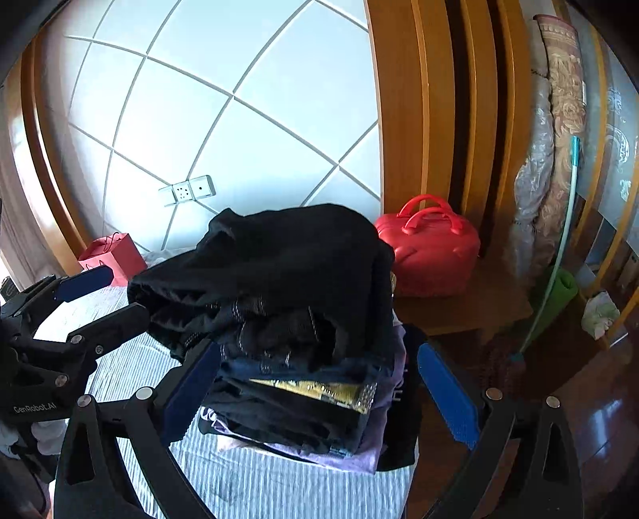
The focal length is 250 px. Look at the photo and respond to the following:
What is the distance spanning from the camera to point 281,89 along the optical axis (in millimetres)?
579

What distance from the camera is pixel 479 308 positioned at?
0.632 metres

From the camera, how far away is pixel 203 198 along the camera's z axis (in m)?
0.820

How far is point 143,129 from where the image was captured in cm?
61.9

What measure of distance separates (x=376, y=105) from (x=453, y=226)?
1.386 ft

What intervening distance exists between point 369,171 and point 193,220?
0.694 m

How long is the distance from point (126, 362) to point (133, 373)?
0.157 feet

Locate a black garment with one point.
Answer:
(279, 255)

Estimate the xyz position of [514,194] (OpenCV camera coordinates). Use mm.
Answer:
(599, -229, 543)

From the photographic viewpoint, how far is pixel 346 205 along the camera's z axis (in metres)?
0.833

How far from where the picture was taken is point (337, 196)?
2.666ft

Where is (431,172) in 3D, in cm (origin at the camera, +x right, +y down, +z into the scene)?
(31.7, -27.0, 59.1)

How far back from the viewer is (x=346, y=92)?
0.580 metres

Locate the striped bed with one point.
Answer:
(255, 482)

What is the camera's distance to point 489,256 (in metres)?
0.709

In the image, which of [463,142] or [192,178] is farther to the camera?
[192,178]

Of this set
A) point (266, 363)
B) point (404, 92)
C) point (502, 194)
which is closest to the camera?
point (266, 363)

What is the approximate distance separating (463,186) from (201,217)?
3.039 feet

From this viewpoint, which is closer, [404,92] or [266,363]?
[266,363]
